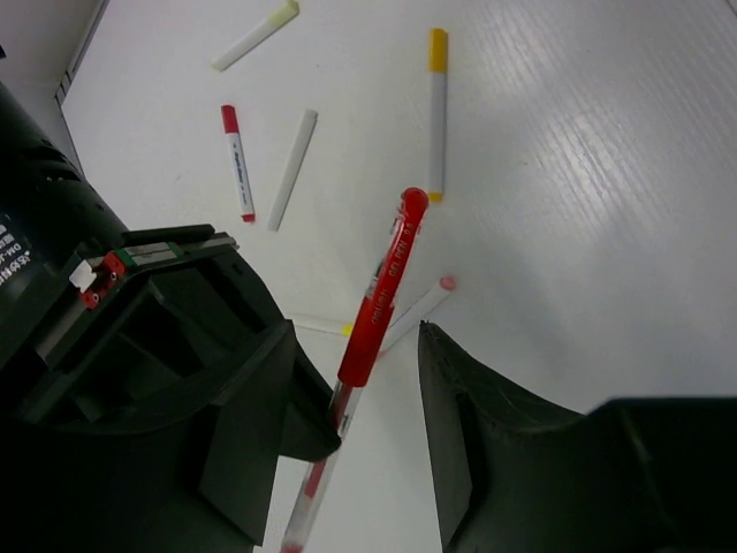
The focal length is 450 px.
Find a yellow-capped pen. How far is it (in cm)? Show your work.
Location: (439, 37)
Opposite edges: (436, 202), (438, 29)
Span in pixels = sqrt((438 - 436)**2 + (202 - 29)**2) = 173 px
Physical span ~ 12.2 cm
Depth = focal length * physical span / span in pixels = 450 * 12.2 / 173 = 31.7 cm
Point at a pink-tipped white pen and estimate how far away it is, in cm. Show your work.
Location: (228, 112)
Opposite edges: (227, 105), (249, 222)
Span in pixels = sqrt((249 - 227)**2 + (222 - 105)**2) = 119 px
Physical span ~ 12.2 cm
Depth = focal length * physical span / span in pixels = 450 * 12.2 / 119 = 46.1 cm
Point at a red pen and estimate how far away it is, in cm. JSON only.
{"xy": [377, 305], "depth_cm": 14.3}
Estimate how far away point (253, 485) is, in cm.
10.1
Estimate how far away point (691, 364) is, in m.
0.26
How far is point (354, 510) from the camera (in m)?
0.44
